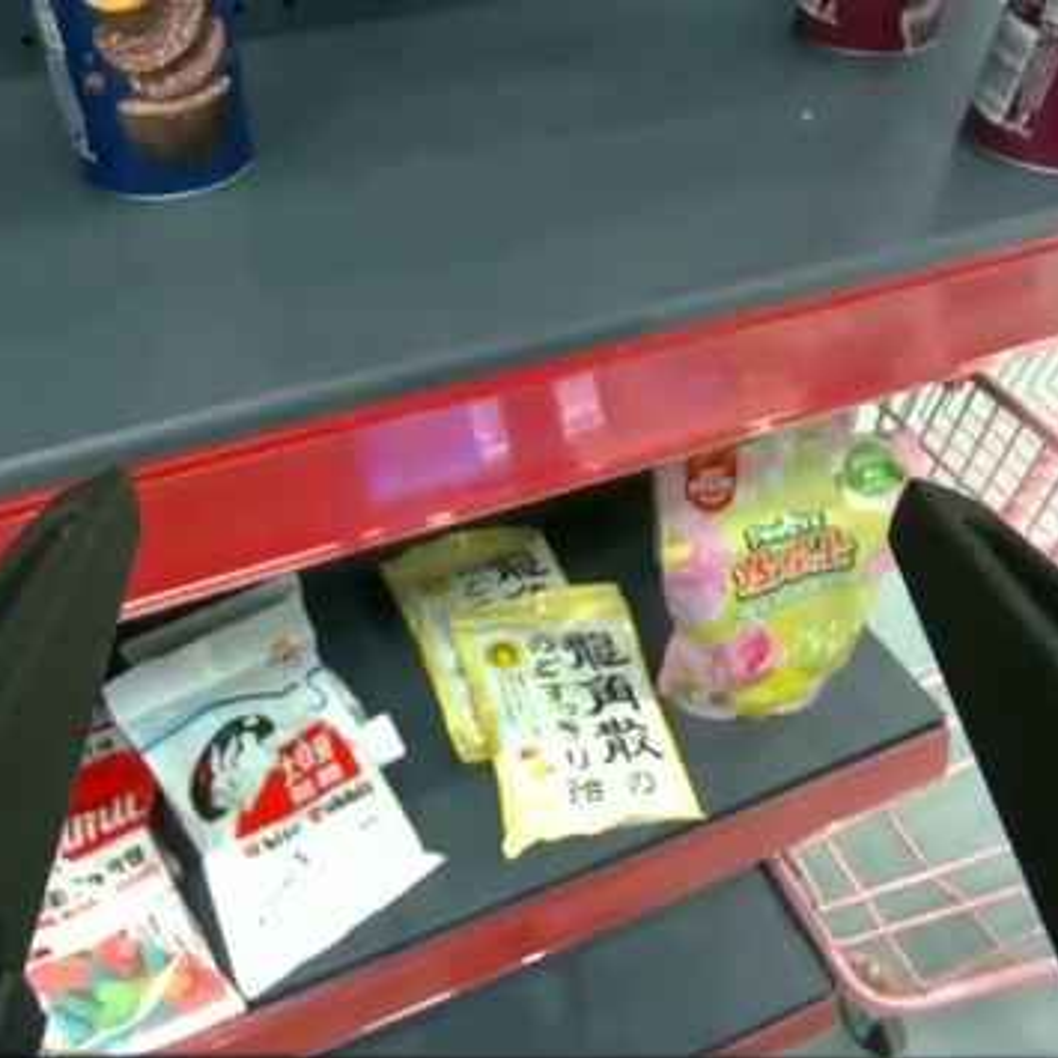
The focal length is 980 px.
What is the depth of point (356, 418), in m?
0.276
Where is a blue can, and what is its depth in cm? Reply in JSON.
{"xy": [141, 55], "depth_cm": 32.4}
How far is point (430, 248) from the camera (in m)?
0.330
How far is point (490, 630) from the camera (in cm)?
69.9
